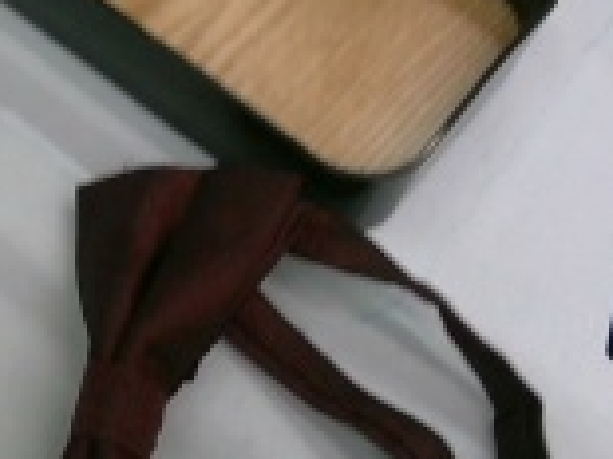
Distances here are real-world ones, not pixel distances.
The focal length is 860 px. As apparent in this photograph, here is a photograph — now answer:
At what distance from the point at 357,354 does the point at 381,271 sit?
0.02 m

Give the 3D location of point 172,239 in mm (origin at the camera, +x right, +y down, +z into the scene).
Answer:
(-31, 2, 191)

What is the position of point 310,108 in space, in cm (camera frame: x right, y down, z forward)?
(0.0, -3.2, 22.7)

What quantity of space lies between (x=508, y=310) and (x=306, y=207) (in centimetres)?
5.7

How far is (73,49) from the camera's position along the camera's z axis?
0.23 m

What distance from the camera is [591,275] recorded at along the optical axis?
23.0 centimetres

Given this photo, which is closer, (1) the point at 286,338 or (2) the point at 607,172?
(1) the point at 286,338

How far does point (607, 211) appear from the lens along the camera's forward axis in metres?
0.24

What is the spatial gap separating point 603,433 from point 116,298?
0.377ft

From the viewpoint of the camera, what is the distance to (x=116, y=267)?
0.19m

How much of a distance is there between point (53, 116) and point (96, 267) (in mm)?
52

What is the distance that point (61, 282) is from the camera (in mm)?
200

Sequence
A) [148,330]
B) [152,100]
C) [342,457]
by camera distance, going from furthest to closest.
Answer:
[152,100]
[342,457]
[148,330]

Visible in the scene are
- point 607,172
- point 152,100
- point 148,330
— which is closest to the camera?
point 148,330

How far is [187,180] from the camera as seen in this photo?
0.20m

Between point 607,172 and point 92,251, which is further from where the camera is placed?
point 607,172

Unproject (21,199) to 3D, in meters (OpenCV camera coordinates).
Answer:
(-0.072, -0.007, 0.208)

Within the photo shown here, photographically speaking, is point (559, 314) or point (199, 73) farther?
point (559, 314)

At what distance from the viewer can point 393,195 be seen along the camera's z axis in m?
0.21

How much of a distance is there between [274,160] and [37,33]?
0.08m

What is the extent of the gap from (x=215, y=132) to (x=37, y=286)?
5.7 centimetres

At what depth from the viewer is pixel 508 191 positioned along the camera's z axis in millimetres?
238

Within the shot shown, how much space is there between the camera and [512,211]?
0.23 m
